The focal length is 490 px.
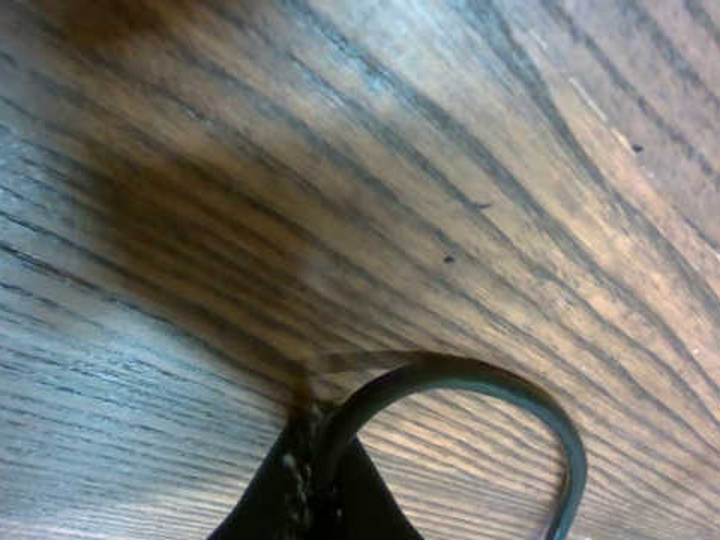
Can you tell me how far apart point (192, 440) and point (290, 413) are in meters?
0.019

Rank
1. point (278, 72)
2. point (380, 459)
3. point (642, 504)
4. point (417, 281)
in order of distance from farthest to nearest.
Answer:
1. point (642, 504)
2. point (380, 459)
3. point (417, 281)
4. point (278, 72)

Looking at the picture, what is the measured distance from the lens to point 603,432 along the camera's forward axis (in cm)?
12.6

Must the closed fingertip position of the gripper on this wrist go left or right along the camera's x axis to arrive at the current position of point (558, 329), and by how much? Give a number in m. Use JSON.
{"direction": "right", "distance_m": 0.046}

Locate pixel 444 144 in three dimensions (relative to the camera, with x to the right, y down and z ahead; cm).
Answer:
(1.1, -1.6, 6.5)

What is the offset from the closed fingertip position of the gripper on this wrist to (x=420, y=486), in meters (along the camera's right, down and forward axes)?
(0.023, 0.019, 0.026)

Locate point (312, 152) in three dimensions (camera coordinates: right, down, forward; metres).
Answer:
(-0.006, -0.015, 0.060)

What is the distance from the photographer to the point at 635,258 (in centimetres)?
8.8

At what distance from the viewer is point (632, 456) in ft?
0.455

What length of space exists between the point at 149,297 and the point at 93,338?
0.011 m

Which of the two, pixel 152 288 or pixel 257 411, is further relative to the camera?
pixel 257 411

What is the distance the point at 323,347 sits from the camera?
82mm

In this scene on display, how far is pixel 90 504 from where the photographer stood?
0.308ft

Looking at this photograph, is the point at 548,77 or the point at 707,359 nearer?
the point at 548,77

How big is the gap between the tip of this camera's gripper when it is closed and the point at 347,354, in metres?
0.023

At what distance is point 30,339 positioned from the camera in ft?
0.218

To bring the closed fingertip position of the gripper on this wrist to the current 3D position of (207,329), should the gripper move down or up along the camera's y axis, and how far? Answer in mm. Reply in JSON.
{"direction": "up", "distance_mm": 25}

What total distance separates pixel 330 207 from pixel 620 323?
6.6 cm

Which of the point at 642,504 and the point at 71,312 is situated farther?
the point at 642,504

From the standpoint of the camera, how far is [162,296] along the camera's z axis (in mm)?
68

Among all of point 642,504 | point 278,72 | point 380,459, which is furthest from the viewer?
point 642,504

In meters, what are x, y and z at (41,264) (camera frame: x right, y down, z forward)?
(-0.041, -0.001, 0.060)

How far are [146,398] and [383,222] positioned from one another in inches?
1.94

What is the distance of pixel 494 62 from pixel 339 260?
0.032m

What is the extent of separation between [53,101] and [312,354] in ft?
0.172

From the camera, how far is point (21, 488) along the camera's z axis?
3.38 inches

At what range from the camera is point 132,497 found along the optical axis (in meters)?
0.095
